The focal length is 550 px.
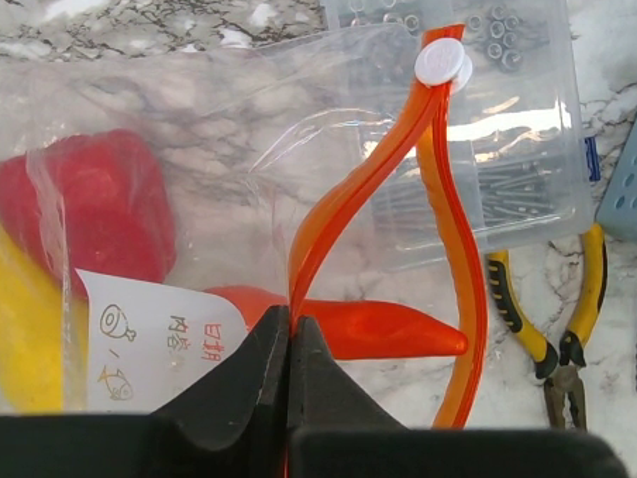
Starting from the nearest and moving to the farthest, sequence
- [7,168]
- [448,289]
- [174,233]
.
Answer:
[7,168], [174,233], [448,289]

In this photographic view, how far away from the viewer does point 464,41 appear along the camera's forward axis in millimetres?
349

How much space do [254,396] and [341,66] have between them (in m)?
0.28

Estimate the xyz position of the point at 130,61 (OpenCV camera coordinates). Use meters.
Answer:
(-0.109, -0.103, 0.322)

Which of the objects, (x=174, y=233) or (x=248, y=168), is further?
(x=248, y=168)

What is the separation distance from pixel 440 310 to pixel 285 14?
207 millimetres

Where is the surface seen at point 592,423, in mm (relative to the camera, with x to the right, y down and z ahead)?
(191, 129, 380)

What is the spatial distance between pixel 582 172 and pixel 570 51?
0.07 meters

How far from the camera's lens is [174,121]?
12.90 inches

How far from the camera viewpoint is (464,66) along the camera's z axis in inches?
6.46

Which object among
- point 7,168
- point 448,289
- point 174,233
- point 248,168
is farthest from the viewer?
point 448,289

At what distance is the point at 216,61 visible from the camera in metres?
0.33

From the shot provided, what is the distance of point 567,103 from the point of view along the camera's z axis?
0.34 m

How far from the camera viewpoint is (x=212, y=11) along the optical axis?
1.074ft

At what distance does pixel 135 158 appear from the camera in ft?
0.89

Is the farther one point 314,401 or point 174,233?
point 174,233

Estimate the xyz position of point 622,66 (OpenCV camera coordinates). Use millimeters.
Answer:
(200, -113, 367)

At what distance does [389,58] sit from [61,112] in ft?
0.64

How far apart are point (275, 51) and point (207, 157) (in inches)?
2.96

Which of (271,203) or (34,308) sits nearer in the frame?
(34,308)

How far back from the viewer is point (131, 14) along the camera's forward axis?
0.32 metres

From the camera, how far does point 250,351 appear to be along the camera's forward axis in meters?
0.11
